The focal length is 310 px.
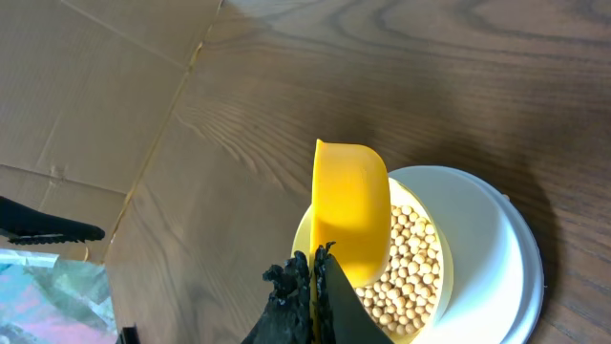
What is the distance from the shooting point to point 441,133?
0.278m

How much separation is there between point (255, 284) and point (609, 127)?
0.363 meters

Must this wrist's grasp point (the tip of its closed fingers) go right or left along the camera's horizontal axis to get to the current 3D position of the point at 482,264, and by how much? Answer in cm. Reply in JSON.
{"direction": "right", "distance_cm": 11.1}

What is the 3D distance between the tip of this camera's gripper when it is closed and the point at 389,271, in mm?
144

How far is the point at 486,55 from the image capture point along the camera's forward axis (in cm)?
27.1

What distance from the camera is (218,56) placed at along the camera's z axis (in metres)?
0.732

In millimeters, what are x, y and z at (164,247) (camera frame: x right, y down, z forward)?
(-271, 152, 607)

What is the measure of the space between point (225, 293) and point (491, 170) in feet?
1.172

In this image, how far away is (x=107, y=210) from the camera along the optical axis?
2.763 feet

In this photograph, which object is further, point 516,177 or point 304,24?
point 304,24

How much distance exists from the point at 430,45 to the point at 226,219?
362 mm

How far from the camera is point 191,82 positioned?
80.8 cm

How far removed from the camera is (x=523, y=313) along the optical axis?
0.178 m

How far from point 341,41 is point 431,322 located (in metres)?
0.360

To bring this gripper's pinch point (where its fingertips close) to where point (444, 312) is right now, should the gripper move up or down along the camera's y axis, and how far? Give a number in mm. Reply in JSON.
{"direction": "down", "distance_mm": 56}

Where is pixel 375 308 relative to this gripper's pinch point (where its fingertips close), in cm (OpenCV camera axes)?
(5.2, 6.3, 12.4)

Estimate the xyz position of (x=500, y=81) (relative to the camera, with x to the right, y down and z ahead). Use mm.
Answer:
(165, -74, 255)

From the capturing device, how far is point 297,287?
0.254ft

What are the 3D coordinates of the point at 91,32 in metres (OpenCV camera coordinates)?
(-0.486, -0.316, 0.706)

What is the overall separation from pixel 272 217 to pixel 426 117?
22.3cm

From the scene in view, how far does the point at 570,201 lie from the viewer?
0.656ft

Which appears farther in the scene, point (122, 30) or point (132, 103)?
point (132, 103)

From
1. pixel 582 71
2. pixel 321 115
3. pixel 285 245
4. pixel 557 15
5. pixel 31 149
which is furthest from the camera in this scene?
pixel 31 149

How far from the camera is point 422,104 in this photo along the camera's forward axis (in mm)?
301

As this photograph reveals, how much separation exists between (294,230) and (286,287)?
11.65 inches

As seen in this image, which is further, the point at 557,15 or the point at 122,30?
the point at 122,30

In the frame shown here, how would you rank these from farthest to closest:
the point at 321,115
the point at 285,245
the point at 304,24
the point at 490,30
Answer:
the point at 304,24 → the point at 321,115 → the point at 285,245 → the point at 490,30
